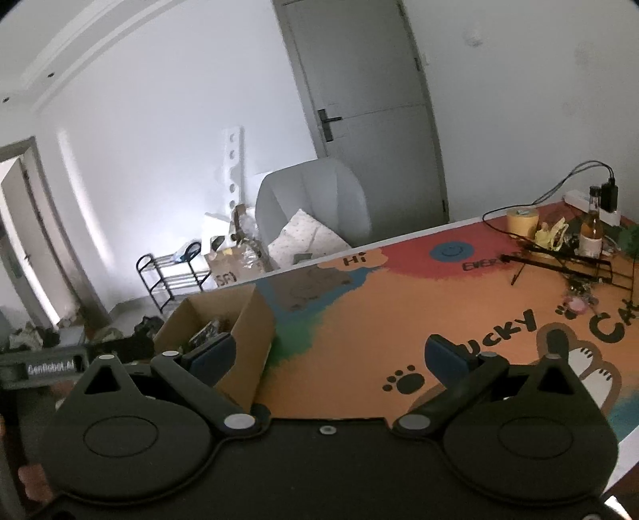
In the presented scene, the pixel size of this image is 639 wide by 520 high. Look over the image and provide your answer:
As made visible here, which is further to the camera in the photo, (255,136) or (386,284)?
(255,136)

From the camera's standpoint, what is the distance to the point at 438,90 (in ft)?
5.241

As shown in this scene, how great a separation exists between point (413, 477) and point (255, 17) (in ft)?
7.636

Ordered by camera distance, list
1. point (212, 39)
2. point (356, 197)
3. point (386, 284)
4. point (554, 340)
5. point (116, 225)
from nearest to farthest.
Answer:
1. point (554, 340)
2. point (386, 284)
3. point (356, 197)
4. point (212, 39)
5. point (116, 225)

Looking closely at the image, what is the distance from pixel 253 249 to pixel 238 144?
2.388 feet

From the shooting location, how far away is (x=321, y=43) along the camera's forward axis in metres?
1.608

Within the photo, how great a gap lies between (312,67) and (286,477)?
2.126 m

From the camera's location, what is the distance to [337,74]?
5.622 ft

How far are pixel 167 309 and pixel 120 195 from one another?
106.1 cm

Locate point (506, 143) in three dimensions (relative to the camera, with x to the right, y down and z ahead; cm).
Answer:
(79.8, -53.7, 108.7)

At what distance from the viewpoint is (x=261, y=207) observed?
122.2 centimetres

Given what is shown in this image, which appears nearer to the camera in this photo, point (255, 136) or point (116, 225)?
point (255, 136)

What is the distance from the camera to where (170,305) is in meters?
2.321

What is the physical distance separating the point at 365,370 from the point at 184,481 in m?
0.377

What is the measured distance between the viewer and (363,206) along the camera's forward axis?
45.82 inches

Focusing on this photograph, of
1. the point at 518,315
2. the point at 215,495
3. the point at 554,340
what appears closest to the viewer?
the point at 215,495

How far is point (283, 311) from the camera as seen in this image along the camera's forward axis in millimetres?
573

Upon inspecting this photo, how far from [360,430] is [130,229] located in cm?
269.7

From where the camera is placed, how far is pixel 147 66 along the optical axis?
62.24 inches

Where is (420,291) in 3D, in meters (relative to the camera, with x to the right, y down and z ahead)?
(0.164, 0.049, 0.511)

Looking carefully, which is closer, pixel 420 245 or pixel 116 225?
pixel 420 245

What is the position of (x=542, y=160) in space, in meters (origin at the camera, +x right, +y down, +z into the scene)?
(0.812, -0.390, 0.863)

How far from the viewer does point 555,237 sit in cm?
46.9
